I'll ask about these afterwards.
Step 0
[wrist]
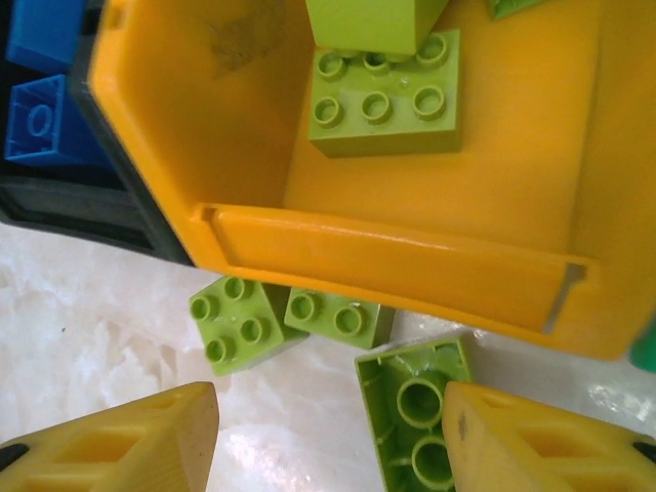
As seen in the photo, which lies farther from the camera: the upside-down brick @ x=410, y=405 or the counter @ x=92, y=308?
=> The counter.
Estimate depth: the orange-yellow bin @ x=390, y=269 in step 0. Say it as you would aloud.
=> Ten centimetres.
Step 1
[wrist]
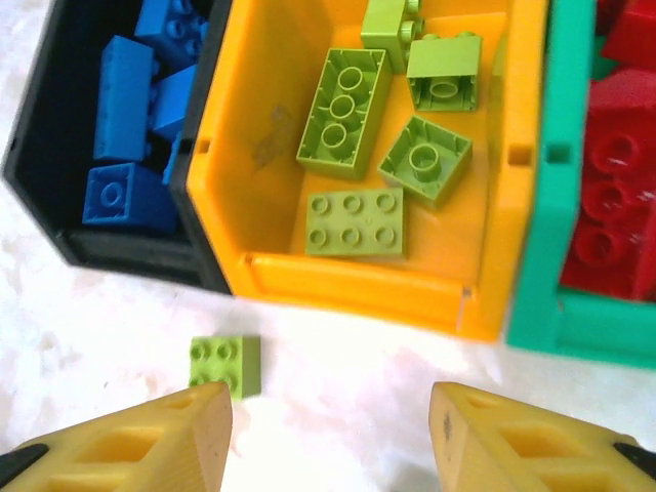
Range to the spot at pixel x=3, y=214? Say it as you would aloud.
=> Thirty-two centimetres.
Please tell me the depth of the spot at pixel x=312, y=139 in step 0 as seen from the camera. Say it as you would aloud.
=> Thirteen centimetres.
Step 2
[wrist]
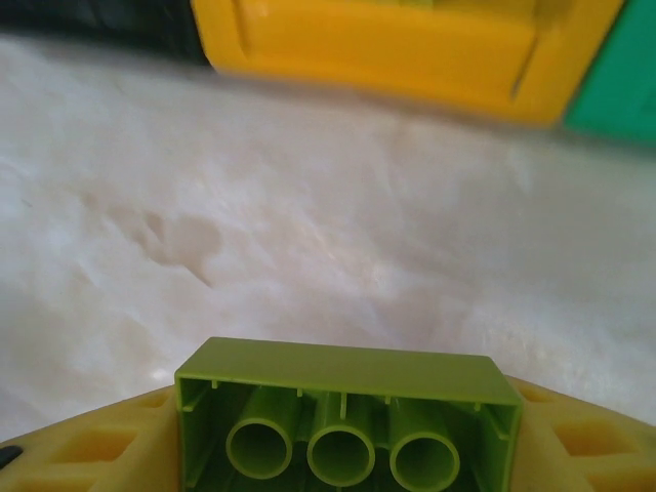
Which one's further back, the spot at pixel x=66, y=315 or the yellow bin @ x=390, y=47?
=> The spot at pixel x=66, y=315.
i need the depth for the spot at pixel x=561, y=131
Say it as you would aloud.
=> Fifteen centimetres.
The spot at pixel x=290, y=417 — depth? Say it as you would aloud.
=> Eight centimetres.
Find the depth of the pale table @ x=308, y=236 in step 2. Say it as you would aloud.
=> Seventeen centimetres.
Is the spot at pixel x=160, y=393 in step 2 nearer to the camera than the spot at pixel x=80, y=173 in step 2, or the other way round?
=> The spot at pixel x=160, y=393 in step 2.
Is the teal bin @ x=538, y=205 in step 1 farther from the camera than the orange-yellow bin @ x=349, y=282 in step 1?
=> Nope.
